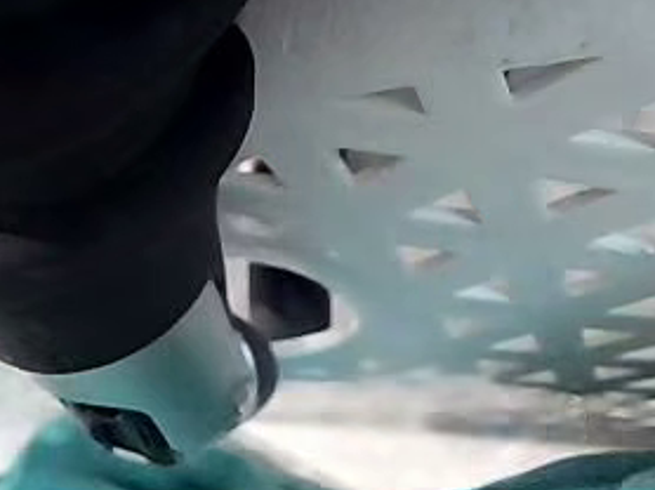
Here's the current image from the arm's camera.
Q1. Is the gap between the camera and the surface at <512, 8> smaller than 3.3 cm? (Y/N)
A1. N

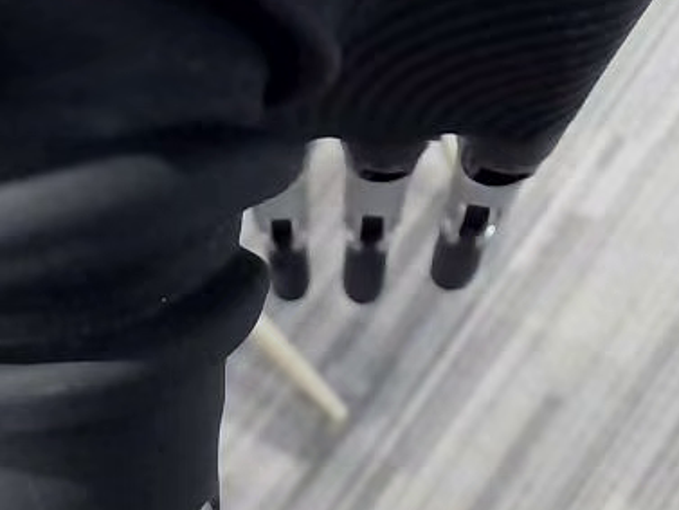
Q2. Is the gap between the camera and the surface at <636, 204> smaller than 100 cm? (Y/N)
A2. Y

